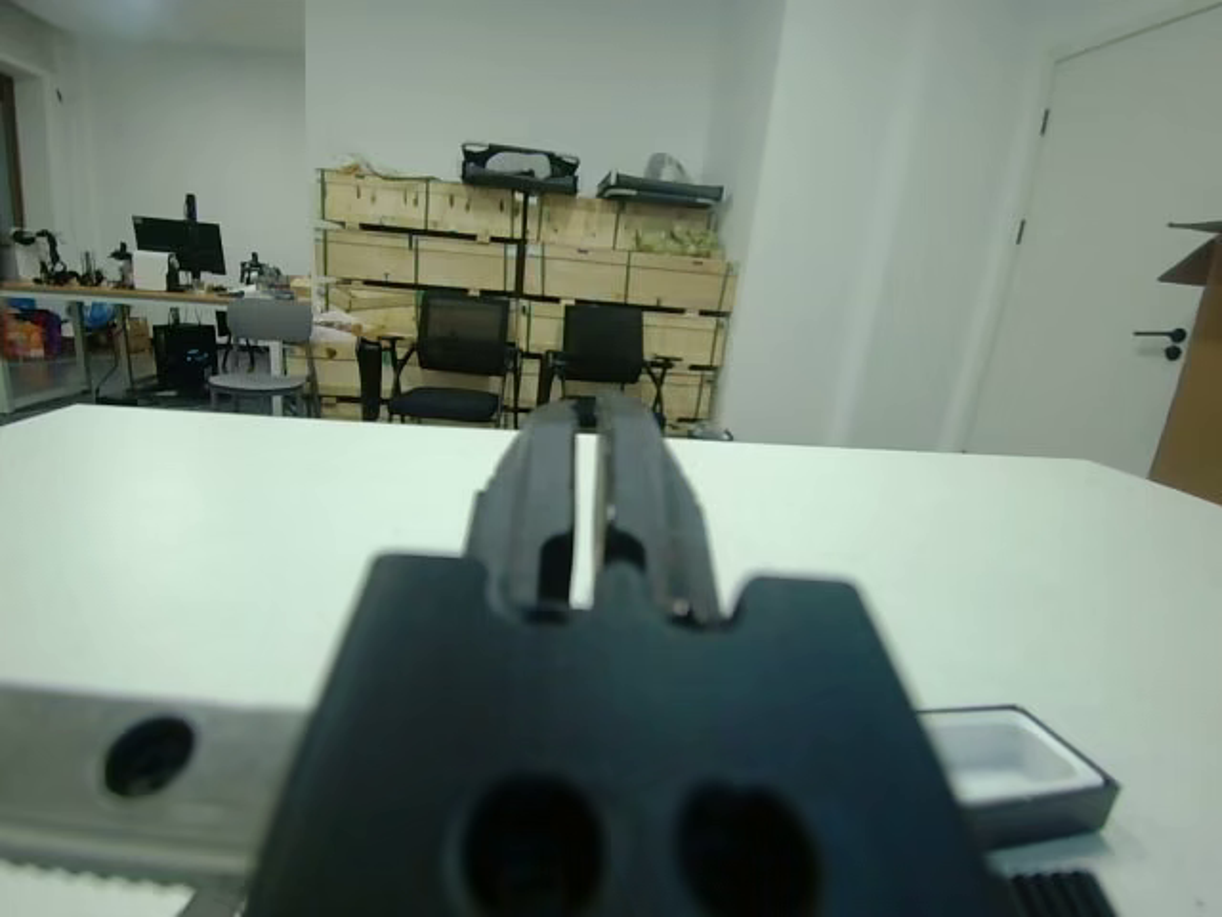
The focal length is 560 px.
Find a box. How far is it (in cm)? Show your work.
Position in the image: (1011, 765)
Edges: (1010, 706), (1035, 841)
Size in the image = √((1035 - 1010)² + (841 - 706)²) = 137 px
Real size ≈ 5.8 cm
Depth = focal length · real size / size in the image = 560 · 5.8 / 137 = 23.7 cm
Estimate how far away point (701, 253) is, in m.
3.138
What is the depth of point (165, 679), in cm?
25.5
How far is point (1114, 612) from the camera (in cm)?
37.9
